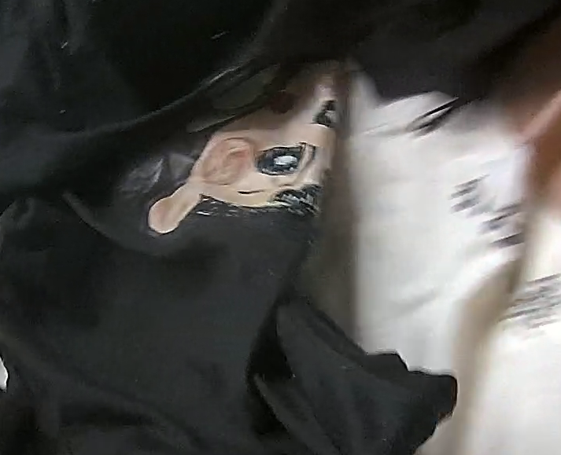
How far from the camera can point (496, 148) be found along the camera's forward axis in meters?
0.264

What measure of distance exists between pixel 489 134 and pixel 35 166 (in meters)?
0.256

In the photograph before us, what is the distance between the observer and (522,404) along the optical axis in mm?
199

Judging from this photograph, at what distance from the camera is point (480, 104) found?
0.929 ft

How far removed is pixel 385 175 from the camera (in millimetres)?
298

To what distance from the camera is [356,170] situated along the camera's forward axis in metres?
0.311

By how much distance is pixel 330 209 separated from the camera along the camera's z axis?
0.307 metres

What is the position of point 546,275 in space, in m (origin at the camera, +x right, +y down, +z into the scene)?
(0.106, 0.017, 0.218)

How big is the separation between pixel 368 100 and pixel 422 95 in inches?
1.36

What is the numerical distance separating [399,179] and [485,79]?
0.231 feet

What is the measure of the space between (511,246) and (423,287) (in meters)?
0.043

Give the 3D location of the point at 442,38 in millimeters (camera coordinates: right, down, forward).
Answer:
(82, -104, 296)

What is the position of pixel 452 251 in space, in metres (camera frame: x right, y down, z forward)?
(0.075, 0.010, 0.252)

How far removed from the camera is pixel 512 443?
193 millimetres

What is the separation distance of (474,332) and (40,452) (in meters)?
0.208

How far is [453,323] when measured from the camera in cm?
23.3

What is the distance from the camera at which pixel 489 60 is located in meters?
0.284
